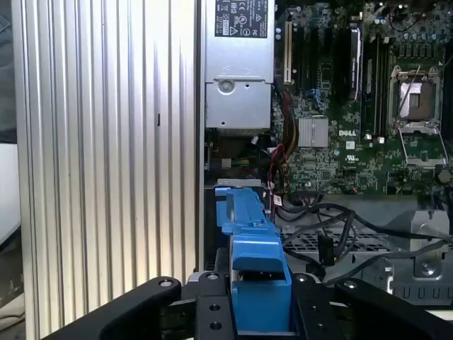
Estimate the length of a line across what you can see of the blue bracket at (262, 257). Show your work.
Actual span ≈ 2.1 cm
Endpoints: (232, 263), (284, 253)
Span in the image = √((284 - 232)² + (263 - 253)²) = 53 px
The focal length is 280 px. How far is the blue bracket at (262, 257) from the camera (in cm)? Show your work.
Depth = focal length × actual span / span in the image = 280 × 2.1 / 53 = 11.1 cm
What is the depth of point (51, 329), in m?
0.47
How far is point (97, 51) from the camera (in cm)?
44.4
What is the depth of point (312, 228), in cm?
43.0
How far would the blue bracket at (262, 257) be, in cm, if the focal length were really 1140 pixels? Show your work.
Depth = focal length × actual span / span in the image = 1140 × 2.1 / 53 = 45.2 cm
